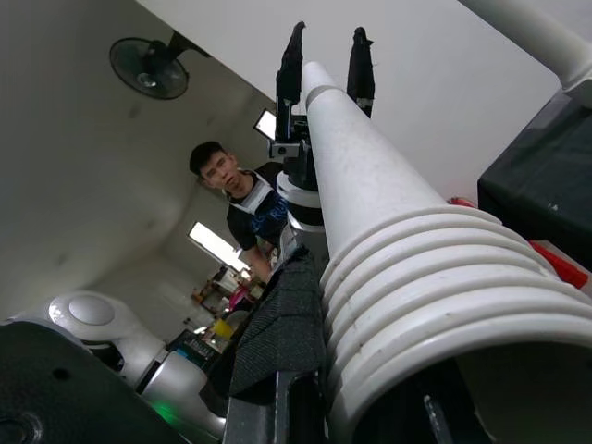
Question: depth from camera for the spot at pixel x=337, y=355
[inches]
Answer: about 3 inches

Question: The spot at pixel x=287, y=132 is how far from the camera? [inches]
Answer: about 12 inches

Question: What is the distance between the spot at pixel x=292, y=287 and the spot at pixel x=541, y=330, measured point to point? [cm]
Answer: about 5 centimetres

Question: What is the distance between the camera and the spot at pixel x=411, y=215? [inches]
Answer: about 3 inches

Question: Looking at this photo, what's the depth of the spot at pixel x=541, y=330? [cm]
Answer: about 6 centimetres

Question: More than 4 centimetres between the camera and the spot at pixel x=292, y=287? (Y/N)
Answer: Y

